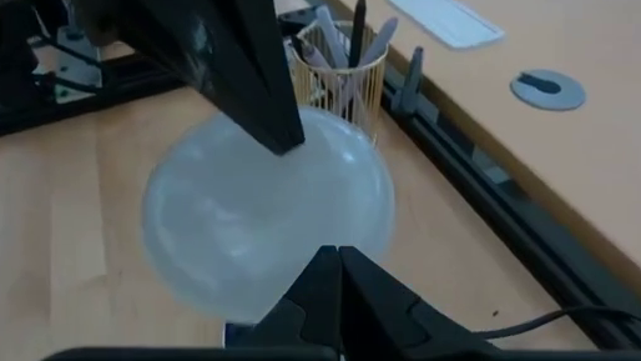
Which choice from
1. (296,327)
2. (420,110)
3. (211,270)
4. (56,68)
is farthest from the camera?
(56,68)

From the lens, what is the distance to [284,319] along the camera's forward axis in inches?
2.56

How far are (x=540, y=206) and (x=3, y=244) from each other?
1.514 feet

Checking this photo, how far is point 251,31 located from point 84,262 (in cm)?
27.8

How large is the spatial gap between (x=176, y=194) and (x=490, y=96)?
40.3cm

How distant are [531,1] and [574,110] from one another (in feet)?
0.82

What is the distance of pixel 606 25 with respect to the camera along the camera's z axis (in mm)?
551

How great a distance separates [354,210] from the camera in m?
0.14

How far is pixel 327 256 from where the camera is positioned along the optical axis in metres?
0.10

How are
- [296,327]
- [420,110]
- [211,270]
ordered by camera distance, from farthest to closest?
[420,110] → [211,270] → [296,327]

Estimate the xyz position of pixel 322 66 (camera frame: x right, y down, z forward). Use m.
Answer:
(0.001, -0.092, 0.331)

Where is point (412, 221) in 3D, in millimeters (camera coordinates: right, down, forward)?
(76, 34, 342)

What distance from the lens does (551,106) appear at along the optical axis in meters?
0.44

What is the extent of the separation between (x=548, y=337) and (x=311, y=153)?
233mm

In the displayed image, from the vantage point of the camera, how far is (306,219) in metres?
0.14

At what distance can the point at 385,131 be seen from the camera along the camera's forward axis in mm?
418

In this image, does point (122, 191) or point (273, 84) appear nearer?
point (273, 84)

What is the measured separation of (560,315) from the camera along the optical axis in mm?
284

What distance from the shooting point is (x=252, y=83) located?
131 mm

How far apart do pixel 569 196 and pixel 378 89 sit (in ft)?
0.61

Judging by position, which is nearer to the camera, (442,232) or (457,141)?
(442,232)

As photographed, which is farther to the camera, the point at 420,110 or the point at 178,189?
the point at 420,110

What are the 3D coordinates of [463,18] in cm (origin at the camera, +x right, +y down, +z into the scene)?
(19.5, -22.2, 57.0)
